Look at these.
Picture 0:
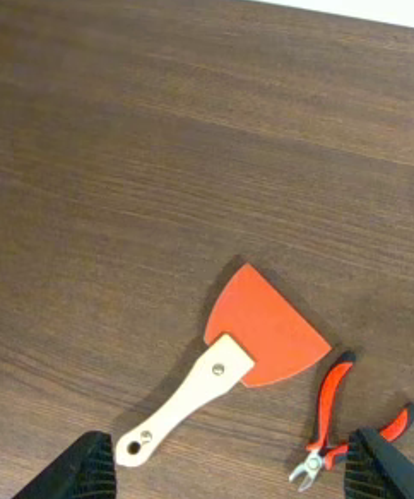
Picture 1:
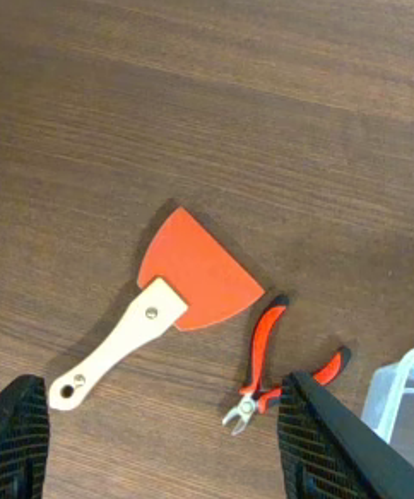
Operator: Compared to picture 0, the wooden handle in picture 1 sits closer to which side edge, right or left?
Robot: Left.
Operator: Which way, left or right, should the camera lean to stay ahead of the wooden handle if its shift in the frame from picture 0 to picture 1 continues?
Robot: Left.
